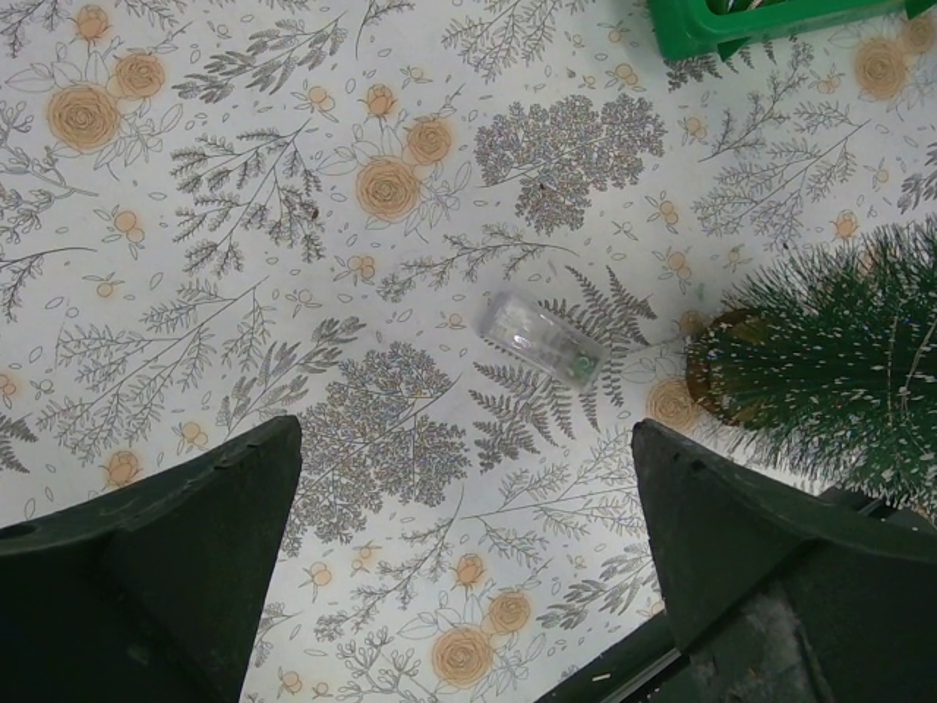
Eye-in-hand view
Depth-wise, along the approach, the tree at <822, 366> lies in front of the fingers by 5.9 centimetres.
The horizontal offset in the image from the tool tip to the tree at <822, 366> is 13.9 centimetres to the right.
